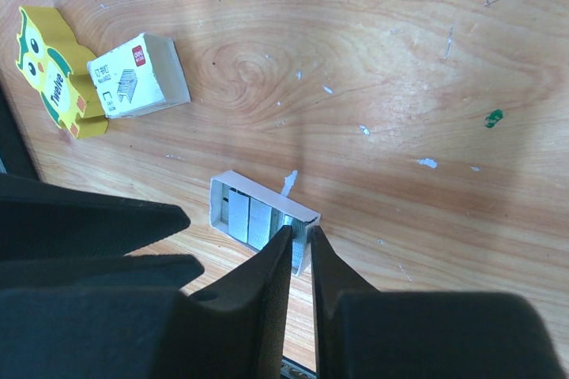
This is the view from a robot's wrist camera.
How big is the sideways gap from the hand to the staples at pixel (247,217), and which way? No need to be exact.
left 0.03 metres
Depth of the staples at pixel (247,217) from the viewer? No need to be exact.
0.16 metres
